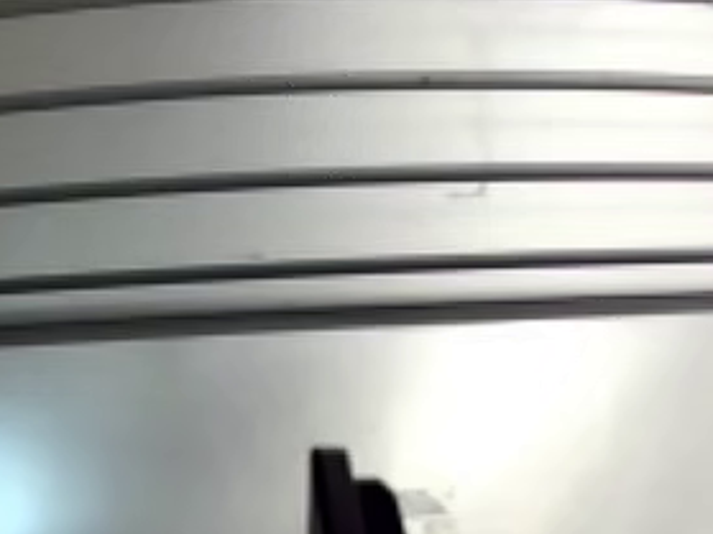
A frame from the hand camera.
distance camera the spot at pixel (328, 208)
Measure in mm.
515 mm
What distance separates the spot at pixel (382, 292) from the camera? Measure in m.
0.537 m
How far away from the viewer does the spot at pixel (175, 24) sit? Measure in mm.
473 mm
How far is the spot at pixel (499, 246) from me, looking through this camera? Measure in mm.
534 mm
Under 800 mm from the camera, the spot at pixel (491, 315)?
Yes
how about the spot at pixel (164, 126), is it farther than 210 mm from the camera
Yes
